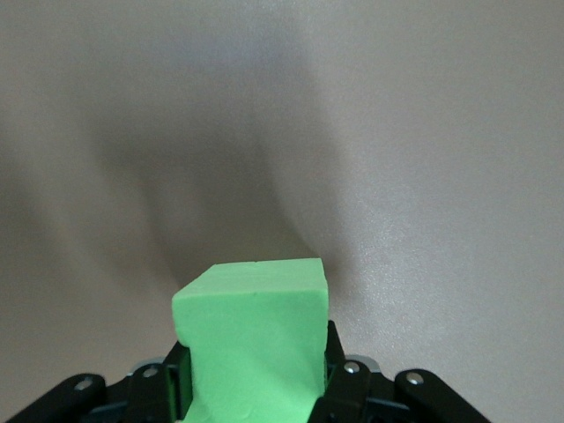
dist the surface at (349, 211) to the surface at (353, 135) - 4 cm
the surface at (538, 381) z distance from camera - 18 cm
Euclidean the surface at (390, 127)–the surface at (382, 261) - 7 cm
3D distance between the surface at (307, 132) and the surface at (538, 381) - 18 cm
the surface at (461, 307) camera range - 18 cm
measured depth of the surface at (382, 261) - 18 cm
